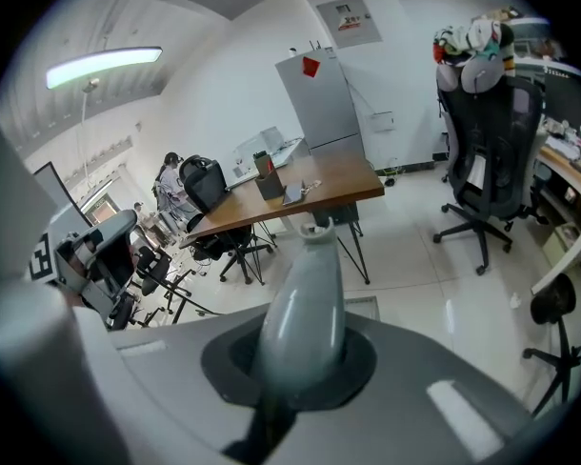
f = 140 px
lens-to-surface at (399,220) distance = 1.09 meters
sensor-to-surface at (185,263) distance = 2.16 meters
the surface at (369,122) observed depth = 1.24 meters
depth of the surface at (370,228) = 1.18 meters
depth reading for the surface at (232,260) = 1.50 meters
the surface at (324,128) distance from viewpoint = 1.13 meters
